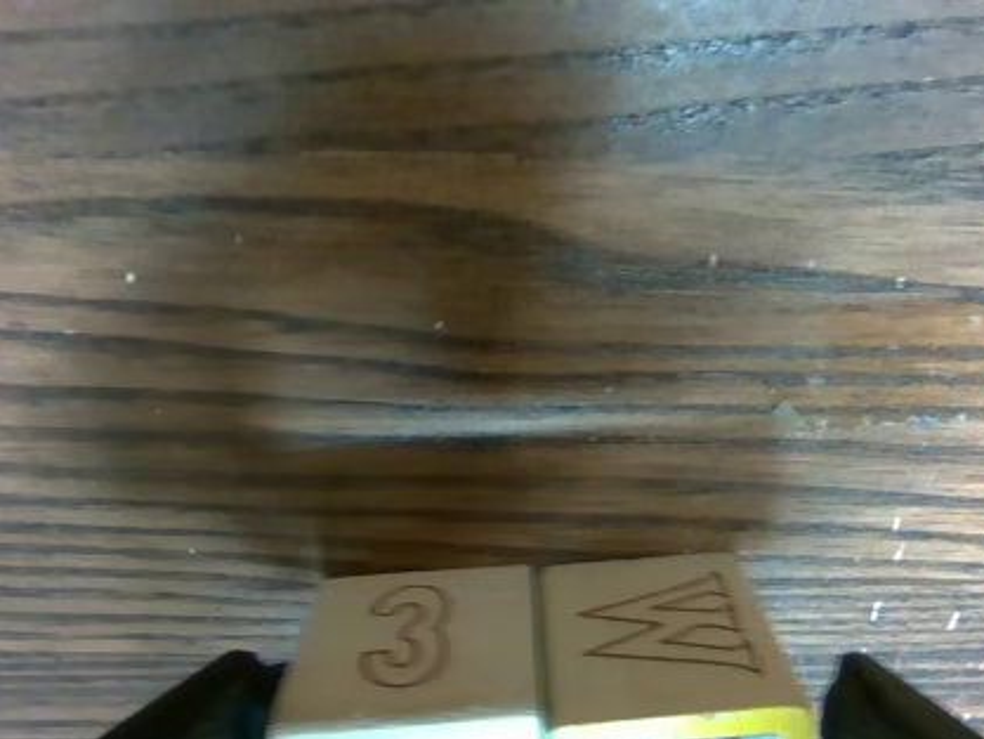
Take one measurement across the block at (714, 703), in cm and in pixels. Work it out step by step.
Actual size ≈ 2.9 cm
Opposite edges: (550, 712), (805, 699)
Apparent size = √((805 − 550)² + (712 − 699)²) = 255 px
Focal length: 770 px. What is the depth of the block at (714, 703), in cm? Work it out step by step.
Distance = focal length × actual size / apparent size = 770 × 2.9 / 255 = 8.8 cm
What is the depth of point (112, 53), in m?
0.083
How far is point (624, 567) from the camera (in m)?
0.110
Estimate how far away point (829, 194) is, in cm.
9.1
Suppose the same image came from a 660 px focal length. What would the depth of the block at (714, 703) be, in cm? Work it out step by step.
Distance = focal length × actual size / apparent size = 660 × 2.9 / 255 = 7.5 cm
